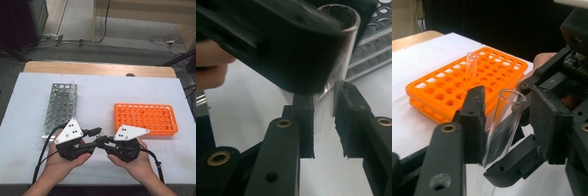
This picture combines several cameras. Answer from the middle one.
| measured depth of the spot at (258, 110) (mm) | 258 |
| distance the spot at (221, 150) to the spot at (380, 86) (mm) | 240 |
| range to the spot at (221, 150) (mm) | 63 |
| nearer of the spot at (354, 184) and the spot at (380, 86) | spot at (354, 184) |
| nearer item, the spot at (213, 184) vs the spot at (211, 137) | spot at (213, 184) |
